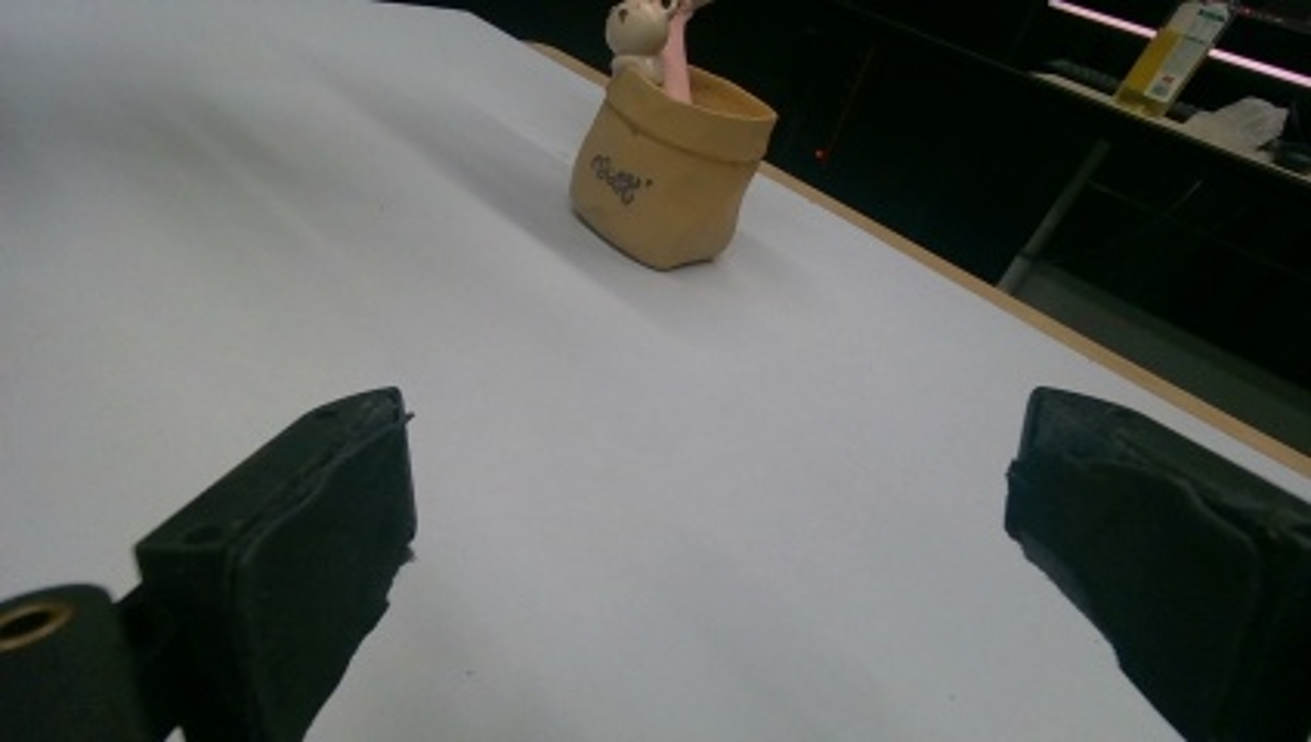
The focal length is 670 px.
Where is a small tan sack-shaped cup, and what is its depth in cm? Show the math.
Location: (666, 162)
Opposite edges: (589, 134), (742, 195)
Span in pixels = sqrt((742 - 589)^2 + (195 - 134)^2) = 165 px
Actual span: about 7.6 cm
Depth = focal length * actual span / span in pixels = 670 * 7.6 / 165 = 30.9 cm
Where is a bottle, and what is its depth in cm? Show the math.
Location: (1176, 51)
Opposite edges: (1154, 41), (1194, 70)
Span in pixels = sqrt((1194 - 1154)^2 + (70 - 41)^2) = 49 px
Actual span: about 7.5 cm
Depth = focal length * actual span / span in pixels = 670 * 7.5 / 49 = 102.6 cm
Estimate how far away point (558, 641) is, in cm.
15.4
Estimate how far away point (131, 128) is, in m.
0.285
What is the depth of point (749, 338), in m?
0.291
